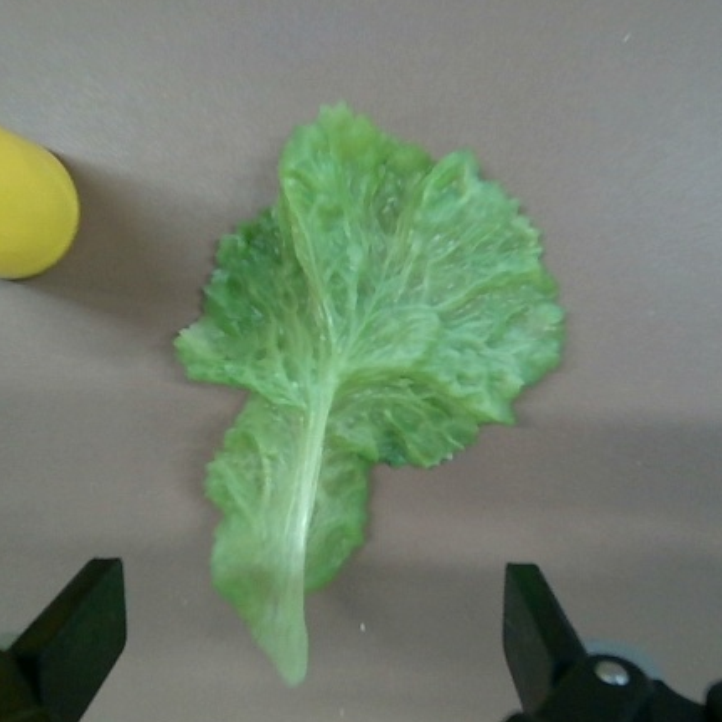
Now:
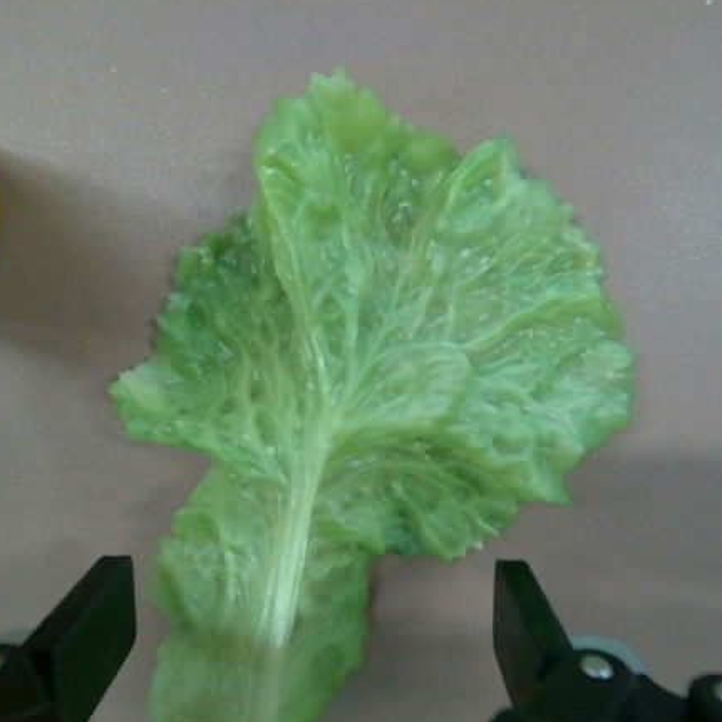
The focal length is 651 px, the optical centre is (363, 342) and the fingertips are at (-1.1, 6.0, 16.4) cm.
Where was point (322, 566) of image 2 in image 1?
[332, 469]
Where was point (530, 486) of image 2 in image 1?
[484, 409]
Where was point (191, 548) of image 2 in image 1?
[237, 458]
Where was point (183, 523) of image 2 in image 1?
[231, 439]
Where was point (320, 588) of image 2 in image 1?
[332, 486]
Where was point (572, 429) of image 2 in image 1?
[515, 368]
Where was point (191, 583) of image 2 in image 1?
[238, 482]
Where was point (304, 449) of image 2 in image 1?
[318, 384]
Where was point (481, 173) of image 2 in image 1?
[449, 177]
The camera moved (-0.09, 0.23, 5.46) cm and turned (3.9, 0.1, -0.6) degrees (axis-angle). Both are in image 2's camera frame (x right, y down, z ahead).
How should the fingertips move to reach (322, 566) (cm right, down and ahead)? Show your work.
Same point in image 1: (332, 469)
Lens distortion: small
Corrected for the turn = (332, 469) rotated by (-3.9, -0.1, 0.6) degrees = (329, 515)
Shift in y = 515 - 566 = -51 px
Pixels from centre = 515 - 342 = 173 px
Depth = (focal length × move down - pixels from centre × move ahead) / shift = (651 × 0.23 - 173 × 5.46) / (-51) = (149.73 - 944.58) / (-51) = -794.85 / (-51) = 15.6 cm
Right of the camera = (x - centre x) × depth / focal length = (322 - 363) × 15.6 / 651 = -1.0 cm
Down from the camera = (y - centre y) × depth / focal length = (566 - 342) × 15.6 / 651 = 5.4 cm
Offset = (right, down, depth) - fingertips = (-1.0, 5.4, 15.6) - (-1.1, 6.0, 16.4) = (0.1, -0.6, -0.8) cm
Would the fingertips close on that exact spot? yes
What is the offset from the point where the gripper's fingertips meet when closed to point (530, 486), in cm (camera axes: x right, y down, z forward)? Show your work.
Same point in image 1: (484, 409)
Lens distortion: small
Corrected for the turn = (484, 409) rotated by (-3.9, -0.1, 0.6) degrees = (483, 455)
Shift in x = 483 - 530 = -47 px
Pixels from centre = 483 - 363 = 120 px
Depth = (focal length × move right - pixels from centre × move ahead) / shift = (651 × (-0.09) - 120 × 5.46) / (-47) = (-58.59 - 655.2) / (-47) = -713.79 / (-47) = 15.2 cm
Right of the camera = (x - centre x) × depth / focal length = (530 - 363) × 15.2 / 651 = 3.9 cm
Down from the camera = (y - centre y) × depth / focal length = (486 - 342) × 15.2 / 651 = 3.4 cm
Offset = (right, down, depth) - fingertips = (3.9, 3.4, 15.2) - (-1.1, 6.0, 16.4) = (5.0, -2.6, -1.2) cm
Would the fingertips close on that exact spot? no
